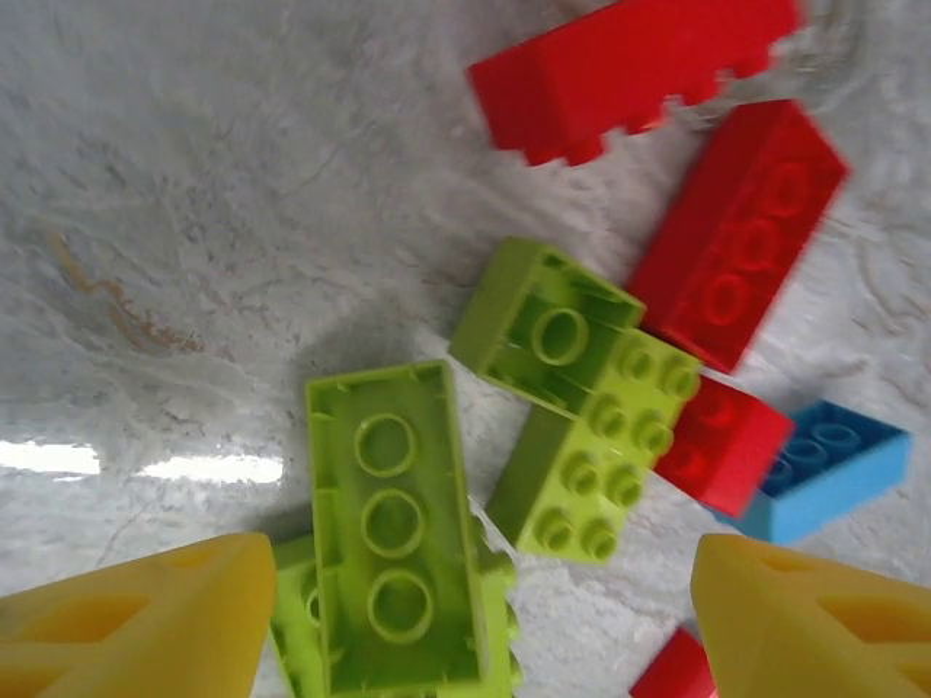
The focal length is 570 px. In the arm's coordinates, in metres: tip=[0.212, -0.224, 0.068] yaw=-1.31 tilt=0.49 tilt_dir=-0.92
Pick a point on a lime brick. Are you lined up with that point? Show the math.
Lime brick: at (393, 538)
Where the gripper would land: (418, 486)
Error right in the picture ≈ -0.007 m
Error up in the picture ≈ -0.011 m
Picture right, in the arm's axes = (cos(yaw), sin(yaw)) = (cos(-1.31), sin(-1.31)) = (0.258, -0.966)
Picture up, in the arm's axes = (-sin(yaw), cos(yaw)) = (0.966, 0.258)
Move = error right × picture right + error up × picture up = -0.007 × (0.258, -0.966) + (-0.011) × (0.966, 0.258) = (-0.012, 0.004) m
Goal = tip + move = (0.212, -0.224) + (-0.012, 0.004) = (0.200, -0.220) m
Distance to move = √((-0.012)² + 0.004²) = 0.013 m
Lined up (within 0.02 m)? 0.013 < 0.02, so yes
